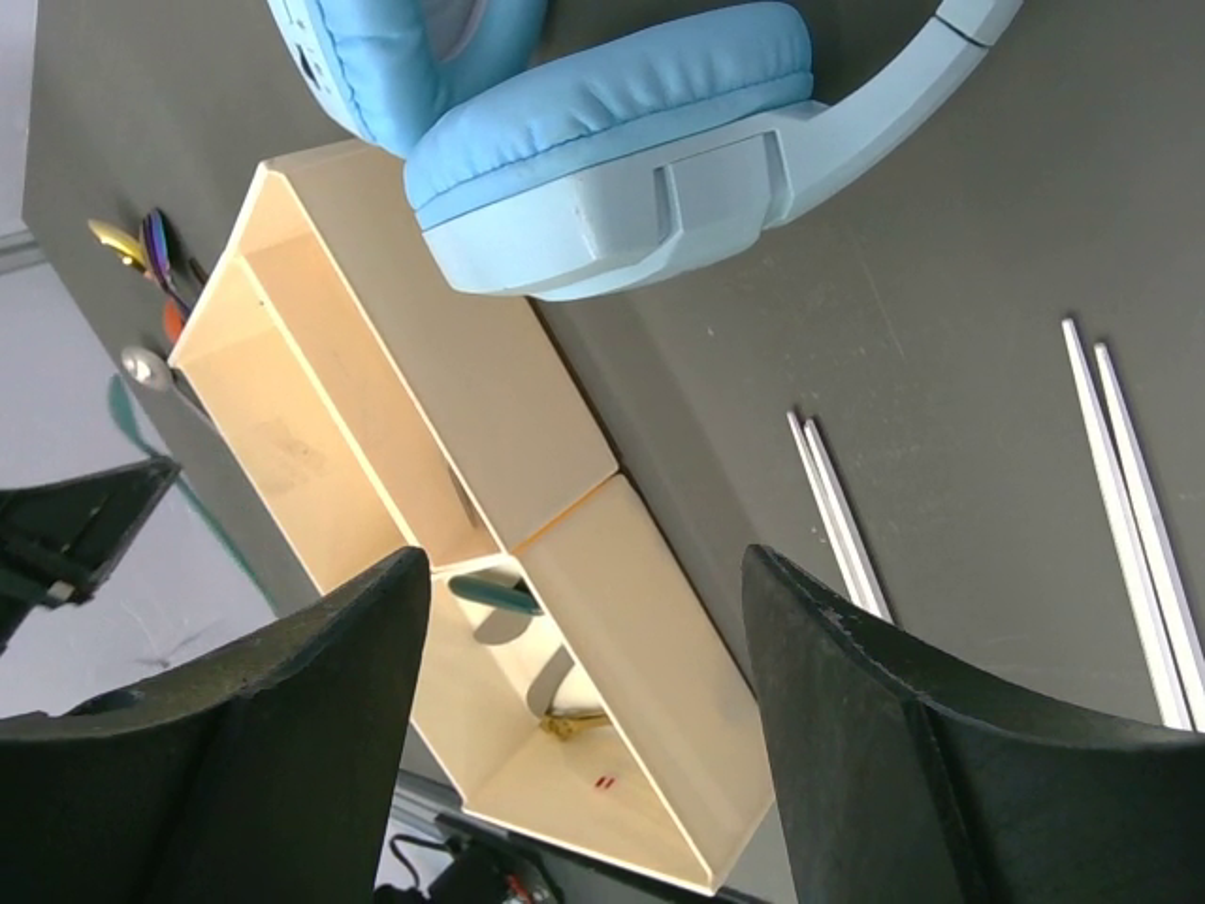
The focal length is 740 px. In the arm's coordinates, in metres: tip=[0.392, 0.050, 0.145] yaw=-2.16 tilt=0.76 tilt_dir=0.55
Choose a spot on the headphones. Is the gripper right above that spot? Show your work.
Headphones: pixel (622, 164)
Going straight down, the gripper lands at: (855, 352)
Error right in the image ≈ -0.025 m
Error up in the image ≈ 0.066 m
Image right, in the arm's axes = (cos(yaw), sin(yaw)) = (cos(-2.16), sin(-2.16)) = (-0.556, -0.831)
Image up, in the arm's axes = (-sin(yaw), cos(yaw)) = (0.831, -0.556)
Move = error right × image right + error up × image up = -0.025 × (-0.556, -0.831) + 0.066 × (0.831, -0.556) = (0.069, -0.016) m
New position = tip + move = (0.392, 0.050) + (0.069, -0.016) = (0.461, 0.034) m
Distance to move = √(0.069² + (-0.016)²) = 0.071 m
Lined up (within 0.02 m)? 0.071 ≥ 0.02, so no
